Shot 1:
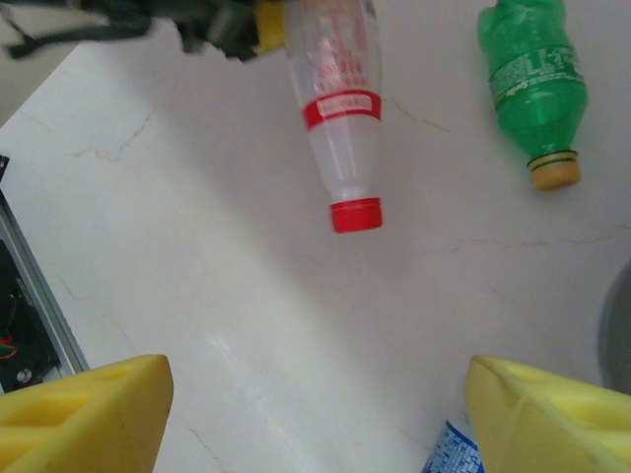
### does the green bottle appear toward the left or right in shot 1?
right

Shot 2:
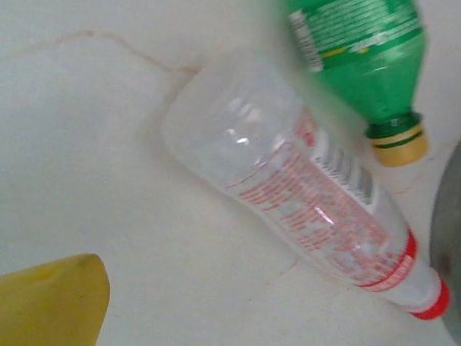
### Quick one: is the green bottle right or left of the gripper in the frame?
right

